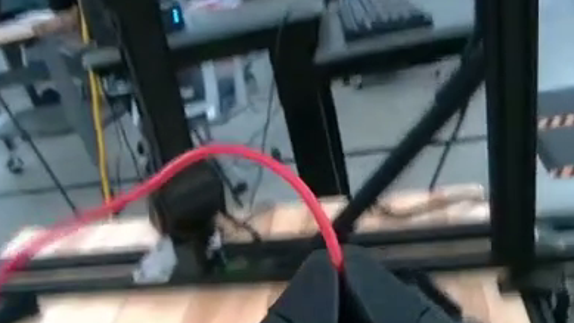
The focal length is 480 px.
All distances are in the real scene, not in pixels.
| distance between pixel column 449, row 120 and pixel column 170, row 83 | 27.0 centimetres. |
| depth gap pixel column 67, row 56 vs pixel column 291, row 81 | 175.7 centimetres. |
| deeper of pixel column 126, row 185 and pixel column 229, row 278 | Pixel column 126, row 185. |
